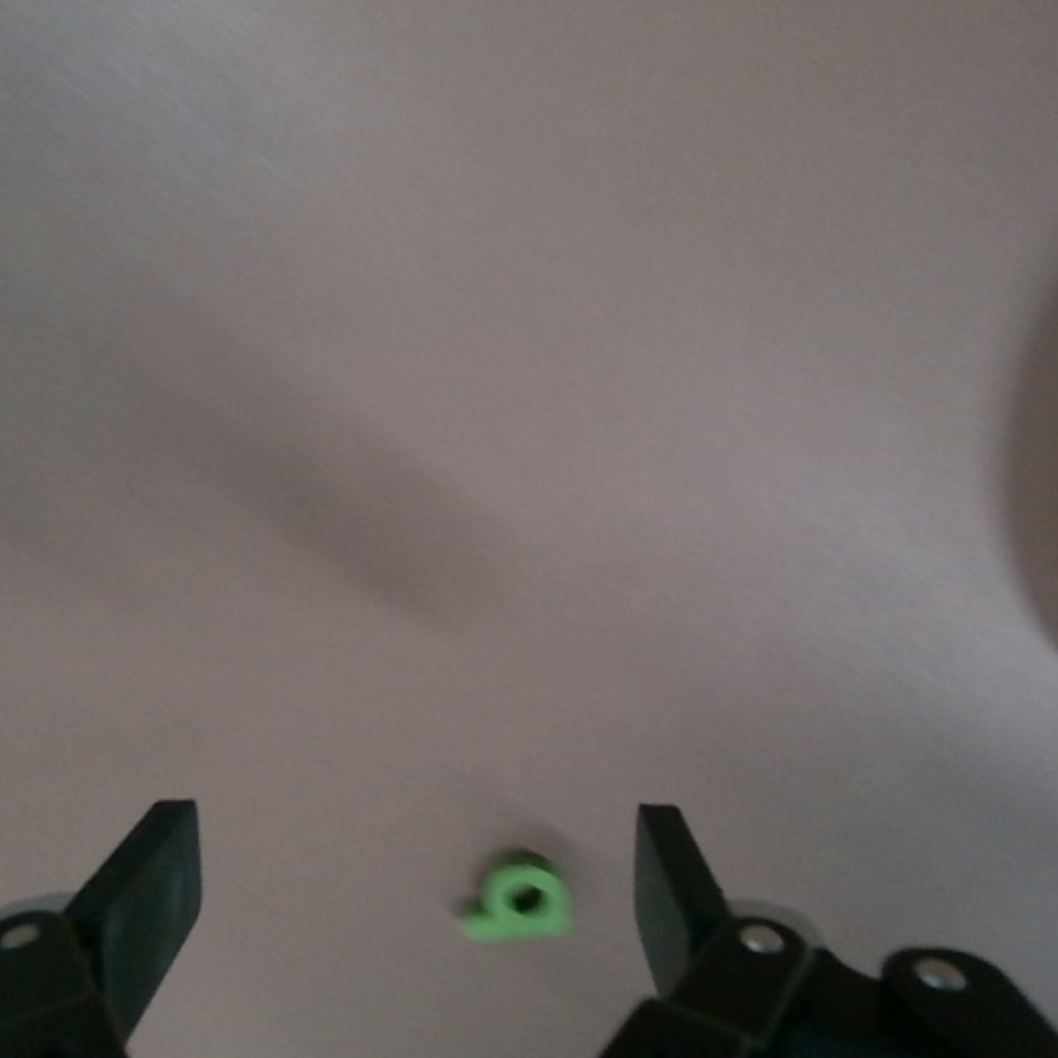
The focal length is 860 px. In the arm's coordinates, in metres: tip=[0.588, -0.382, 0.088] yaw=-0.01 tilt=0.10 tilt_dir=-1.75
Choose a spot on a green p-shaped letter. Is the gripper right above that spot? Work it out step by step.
Green p-shaped letter: at (523, 902)
Spot straight below the gripper: (440, 688)
Offset right in the picture ≈ 0.024 m
Offset up in the picture ≈ -0.071 m
Picture right, in the arm's axes = (cos(yaw), sin(yaw)) = (cos(-0.01), sin(-0.01)) = (1.000, -0.010)
Picture up, in the arm's axes = (-sin(yaw), cos(yaw)) = (0.010, 1.000)
Move = offset right * picture right + offset up * picture up = 0.024 * (1.000, -0.010) + (-0.071) * (0.010, 1.000) = (0.023, -0.071) m
Goal = tip + move = (0.588, -0.382) + (0.023, -0.071) = (0.611, -0.453) m
Distance to move = sqrt(0.023^2 + (-0.071)^2) = 0.075 m
Lined up (within 0.02 m)? 0.075 >= 0.02, so no
